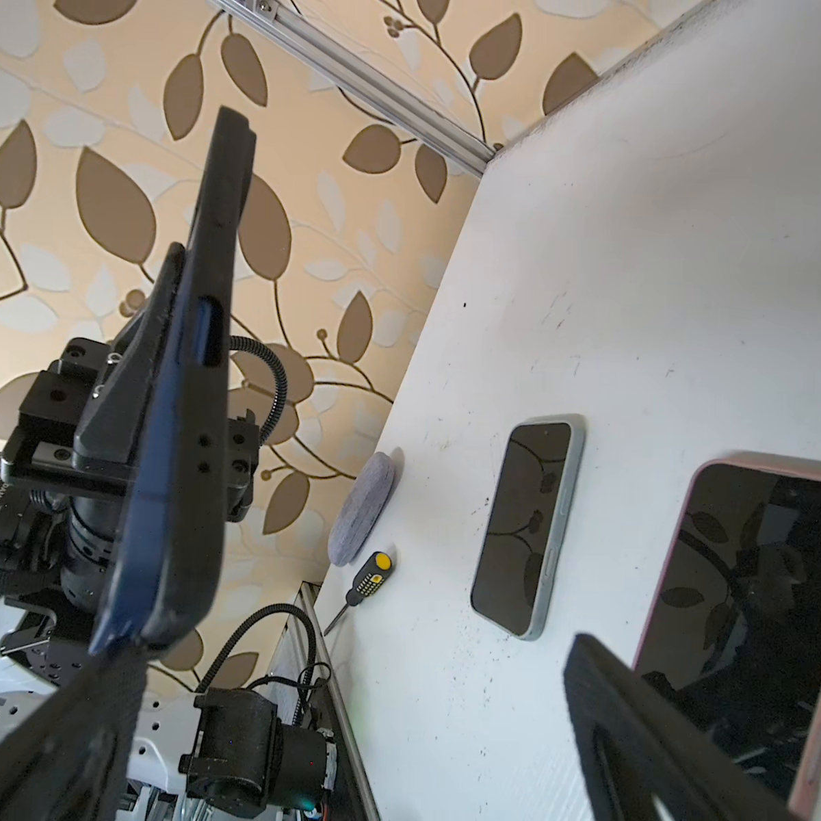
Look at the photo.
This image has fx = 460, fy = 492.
If a grasp were aimed at the exact centre of this view, on which side of the gripper would the pink case located at column 761, row 618 be, left or right?
right
If the photo were mistakenly rotated 180 degrees and then flipped top-to-bottom, which side of centre would the pink case located at column 761, row 618 be on, right or left?
left
